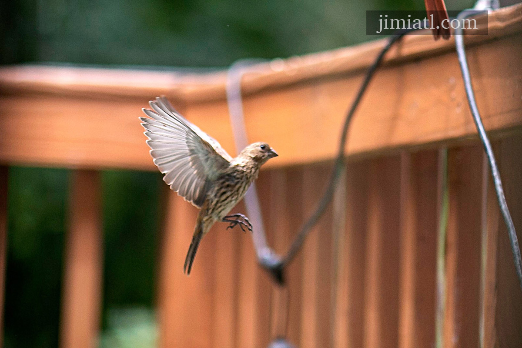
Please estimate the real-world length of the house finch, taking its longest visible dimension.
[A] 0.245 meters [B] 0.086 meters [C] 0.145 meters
C

